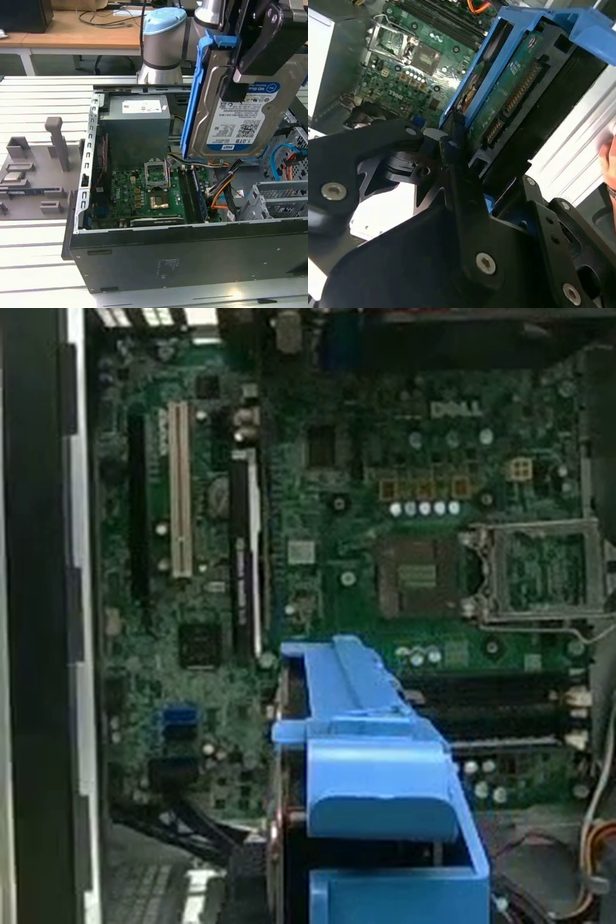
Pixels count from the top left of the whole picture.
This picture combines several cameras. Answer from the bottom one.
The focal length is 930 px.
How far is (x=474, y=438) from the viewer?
0.466 metres

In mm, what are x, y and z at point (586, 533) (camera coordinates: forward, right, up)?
(453, 136, 40)

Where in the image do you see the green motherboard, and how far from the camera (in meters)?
(371, 496), 0.466 meters

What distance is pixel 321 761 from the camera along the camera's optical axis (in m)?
0.125

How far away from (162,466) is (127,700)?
117mm

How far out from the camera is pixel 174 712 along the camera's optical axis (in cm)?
45.9

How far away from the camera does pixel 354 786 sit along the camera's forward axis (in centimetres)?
11.9

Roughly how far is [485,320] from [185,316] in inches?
6.56

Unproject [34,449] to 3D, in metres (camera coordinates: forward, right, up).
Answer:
(0.302, -0.090, 0.055)

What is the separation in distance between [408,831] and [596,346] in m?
0.366

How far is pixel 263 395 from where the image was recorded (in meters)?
0.460

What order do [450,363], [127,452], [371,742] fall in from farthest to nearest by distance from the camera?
1. [127,452]
2. [450,363]
3. [371,742]

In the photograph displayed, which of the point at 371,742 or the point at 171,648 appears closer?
the point at 371,742

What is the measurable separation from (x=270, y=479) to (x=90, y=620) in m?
0.173

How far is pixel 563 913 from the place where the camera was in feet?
1.516

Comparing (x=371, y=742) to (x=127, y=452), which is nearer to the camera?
(x=371, y=742)

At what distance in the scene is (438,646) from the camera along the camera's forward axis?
472mm

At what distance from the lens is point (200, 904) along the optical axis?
0.410m
